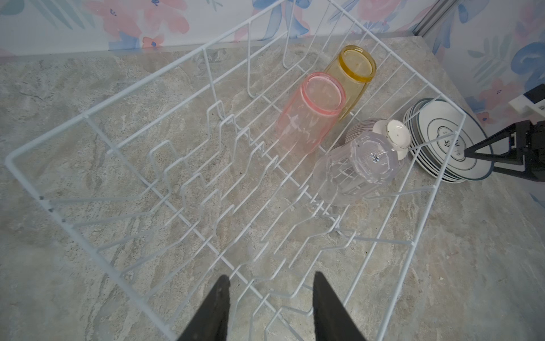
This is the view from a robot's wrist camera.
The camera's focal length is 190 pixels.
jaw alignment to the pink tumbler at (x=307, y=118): 2.2 in to the right, 1.5 in up
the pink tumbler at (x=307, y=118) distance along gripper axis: 7.6 in
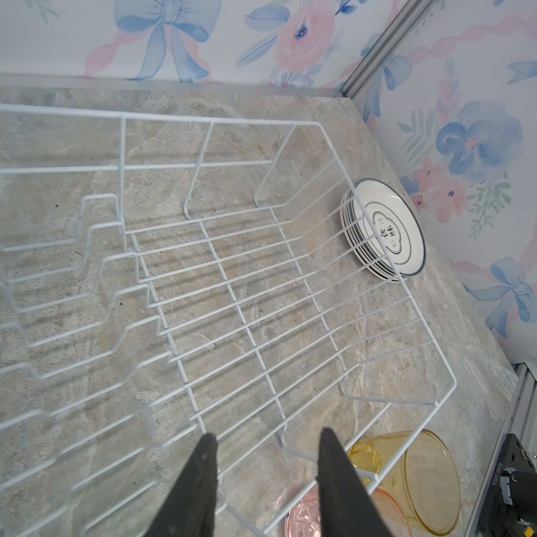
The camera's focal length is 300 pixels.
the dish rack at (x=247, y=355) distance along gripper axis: 7.8 in
